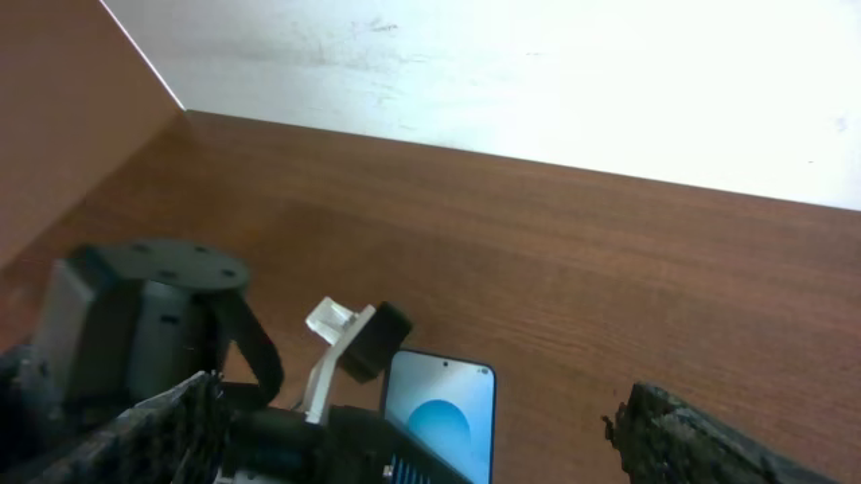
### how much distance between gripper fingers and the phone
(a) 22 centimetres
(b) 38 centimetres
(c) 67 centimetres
(a) 22 centimetres

